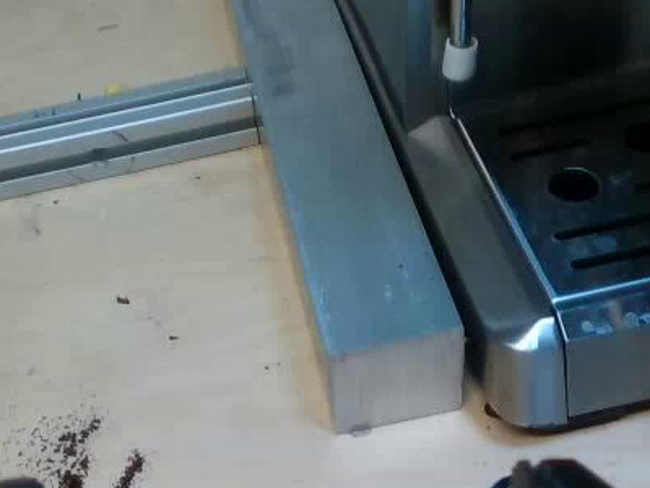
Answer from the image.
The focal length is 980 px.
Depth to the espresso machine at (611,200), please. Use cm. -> 38.5 cm
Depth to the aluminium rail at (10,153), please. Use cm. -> 49.2 cm
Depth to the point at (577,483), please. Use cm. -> 9.8 cm
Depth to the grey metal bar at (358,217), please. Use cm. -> 39.9 cm
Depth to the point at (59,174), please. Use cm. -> 50.3 cm
